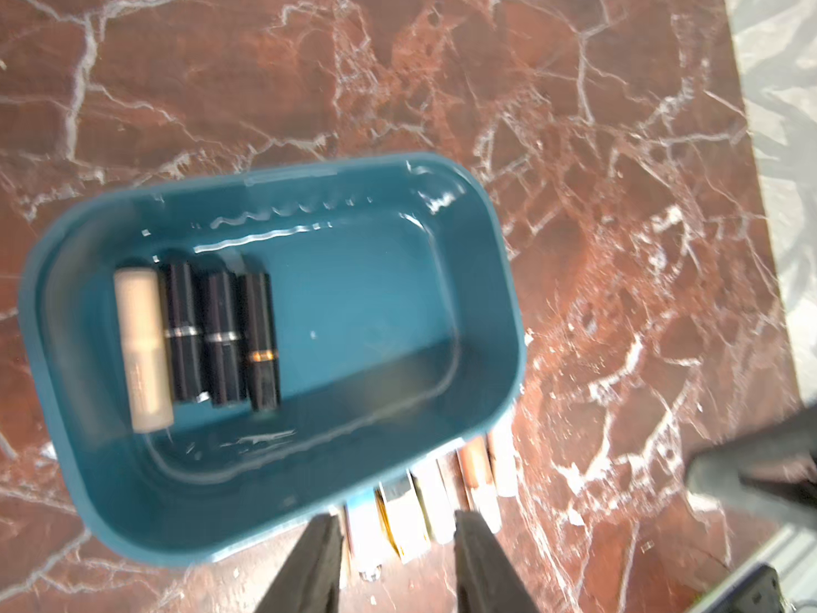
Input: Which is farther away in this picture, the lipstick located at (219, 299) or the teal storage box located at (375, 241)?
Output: teal storage box
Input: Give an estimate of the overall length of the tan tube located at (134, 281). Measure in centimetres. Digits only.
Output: 8.5
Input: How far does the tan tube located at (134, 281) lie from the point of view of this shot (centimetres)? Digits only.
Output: 20.5
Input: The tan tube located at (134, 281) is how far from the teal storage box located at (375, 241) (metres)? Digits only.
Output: 0.150
